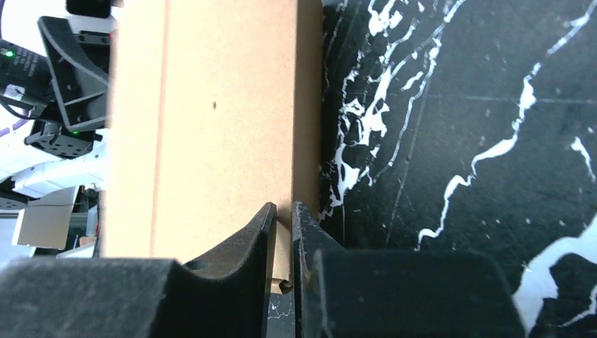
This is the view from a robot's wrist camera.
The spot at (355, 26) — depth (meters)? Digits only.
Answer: 0.175
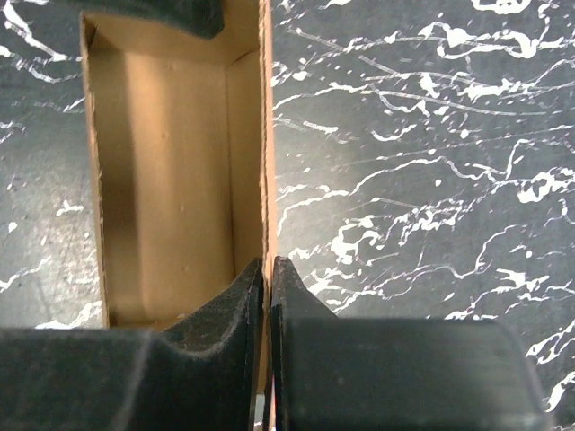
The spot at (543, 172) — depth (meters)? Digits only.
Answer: 0.363
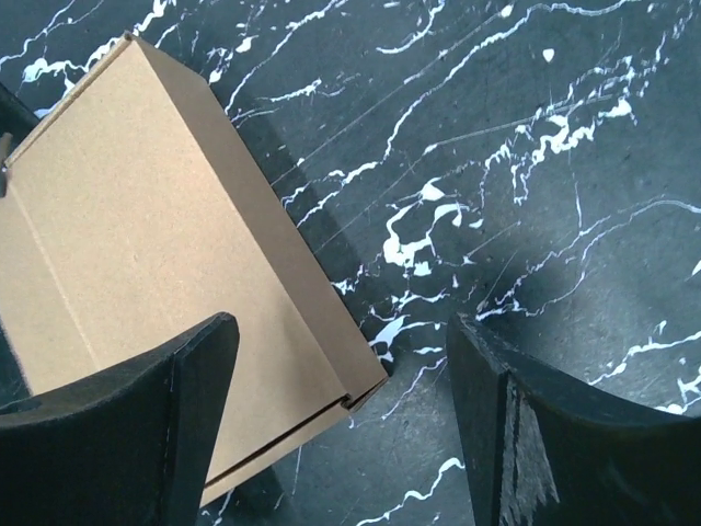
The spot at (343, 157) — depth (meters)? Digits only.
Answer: 0.224
